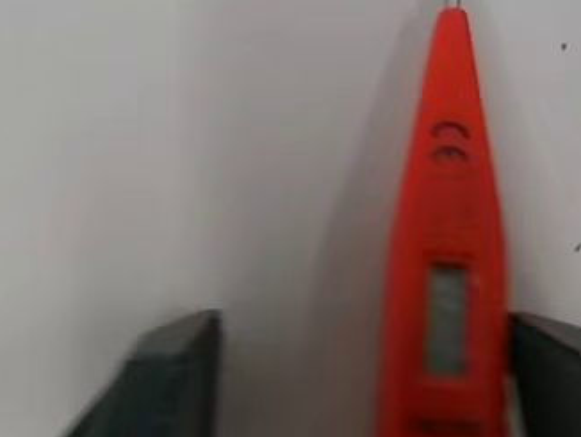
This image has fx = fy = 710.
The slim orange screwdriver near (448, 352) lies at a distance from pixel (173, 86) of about 0.062 m.
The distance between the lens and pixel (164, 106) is 0.116 m.
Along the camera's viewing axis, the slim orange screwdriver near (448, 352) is 0.089 m out.
